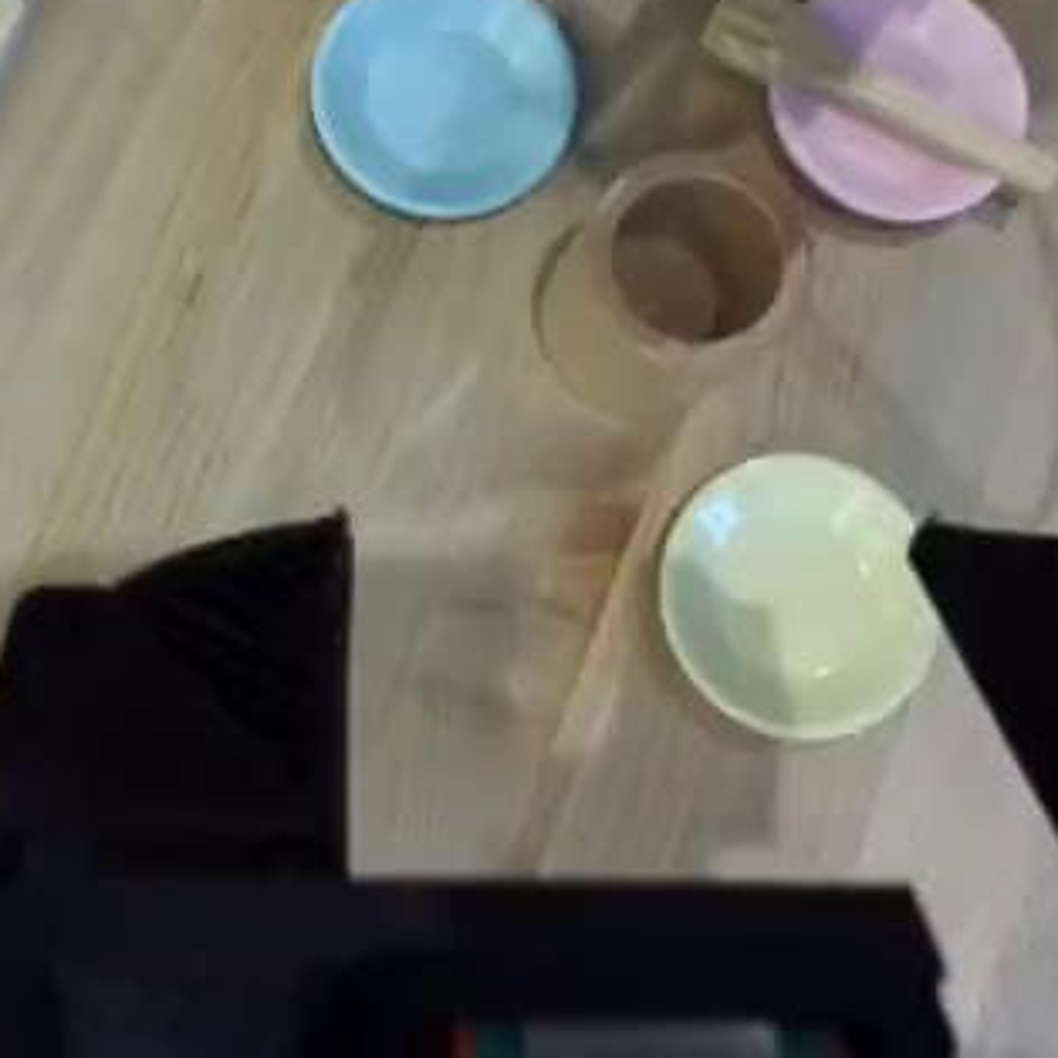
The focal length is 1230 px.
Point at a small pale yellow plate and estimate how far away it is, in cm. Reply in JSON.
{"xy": [799, 593], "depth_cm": 35.2}
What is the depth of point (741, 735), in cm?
34.8
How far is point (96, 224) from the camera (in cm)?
36.3
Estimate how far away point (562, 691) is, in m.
0.35
